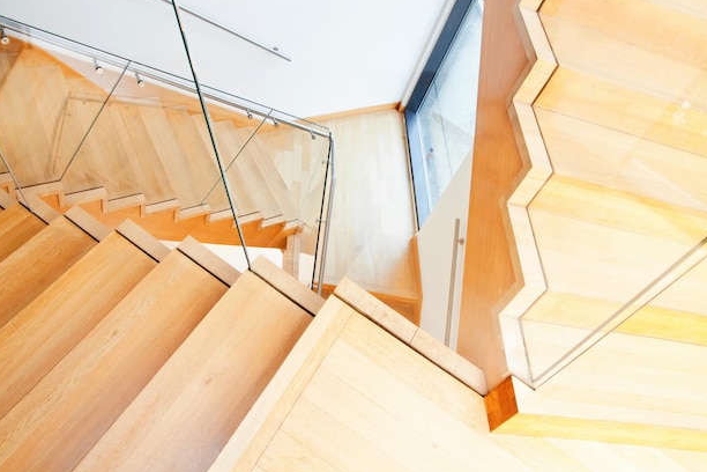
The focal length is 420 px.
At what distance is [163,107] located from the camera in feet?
9.90

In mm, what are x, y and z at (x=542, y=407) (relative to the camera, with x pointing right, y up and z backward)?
(474, -431, -1051)

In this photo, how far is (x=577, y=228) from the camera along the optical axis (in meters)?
1.30

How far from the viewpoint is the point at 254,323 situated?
1289 mm

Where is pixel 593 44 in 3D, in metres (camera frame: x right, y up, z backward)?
(0.78, 0.63, -1.37)

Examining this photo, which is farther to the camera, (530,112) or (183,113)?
(183,113)

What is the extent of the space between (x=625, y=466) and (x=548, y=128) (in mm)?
1008

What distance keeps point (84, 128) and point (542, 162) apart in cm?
254

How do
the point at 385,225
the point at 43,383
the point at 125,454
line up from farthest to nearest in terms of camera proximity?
the point at 385,225
the point at 43,383
the point at 125,454

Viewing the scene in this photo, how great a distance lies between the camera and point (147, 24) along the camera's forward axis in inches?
124

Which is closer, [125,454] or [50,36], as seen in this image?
[125,454]

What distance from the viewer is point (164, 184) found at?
2.84 metres

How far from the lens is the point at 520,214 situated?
52.2 inches

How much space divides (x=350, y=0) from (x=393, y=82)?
1.30m

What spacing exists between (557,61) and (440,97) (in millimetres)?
3182

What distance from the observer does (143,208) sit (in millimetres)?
2756

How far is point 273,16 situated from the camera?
348cm

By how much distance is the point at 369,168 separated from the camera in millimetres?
4518

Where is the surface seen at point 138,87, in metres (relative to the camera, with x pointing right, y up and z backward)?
(-1.48, 1.02, -2.85)

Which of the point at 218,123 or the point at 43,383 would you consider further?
the point at 218,123

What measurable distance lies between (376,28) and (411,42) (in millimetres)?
470

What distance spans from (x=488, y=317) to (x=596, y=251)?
0.40 m

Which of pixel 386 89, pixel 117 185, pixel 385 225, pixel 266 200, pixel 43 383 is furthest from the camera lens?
pixel 386 89
